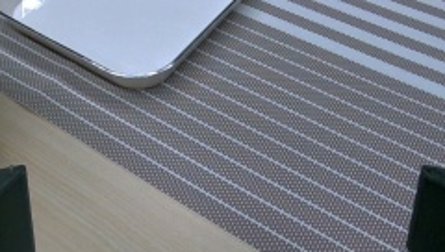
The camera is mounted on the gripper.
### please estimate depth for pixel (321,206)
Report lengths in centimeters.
21.6 centimeters

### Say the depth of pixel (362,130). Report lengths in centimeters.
24.8 centimeters

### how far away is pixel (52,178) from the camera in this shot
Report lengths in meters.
0.213 meters

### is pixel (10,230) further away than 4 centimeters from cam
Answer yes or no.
Yes

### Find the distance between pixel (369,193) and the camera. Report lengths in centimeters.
22.3 centimeters

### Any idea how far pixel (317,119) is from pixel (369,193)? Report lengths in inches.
2.1 inches

